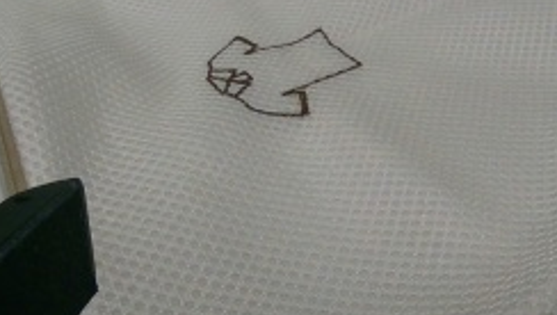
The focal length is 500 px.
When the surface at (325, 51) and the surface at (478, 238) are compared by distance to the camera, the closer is the surface at (478, 238).
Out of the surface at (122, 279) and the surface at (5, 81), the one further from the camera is the surface at (5, 81).
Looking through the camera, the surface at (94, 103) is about twenty centimetres away.
